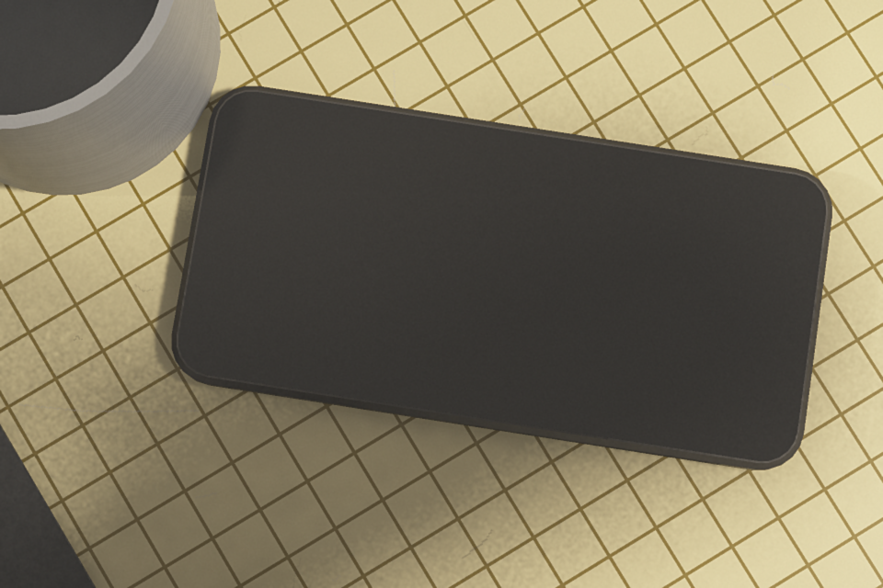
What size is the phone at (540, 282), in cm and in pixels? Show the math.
Actual span ≈ 15.8 cm
Endpoints: (190, 229), (818, 325)
Apparent span = √((818 - 190)² + (325 - 229)²) = 635 px
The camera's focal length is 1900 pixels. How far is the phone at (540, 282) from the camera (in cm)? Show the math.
Distance from the camera = focal length × actual span / apparent span = 1900 × 15.8 / 635 = 47.3 cm
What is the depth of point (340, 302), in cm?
47.3
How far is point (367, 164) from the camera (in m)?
0.48
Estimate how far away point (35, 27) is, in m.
0.49
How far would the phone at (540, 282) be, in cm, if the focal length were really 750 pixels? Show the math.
Distance from the camera = focal length × actual span / apparent span = 750 × 15.8 / 635 = 18.7 cm
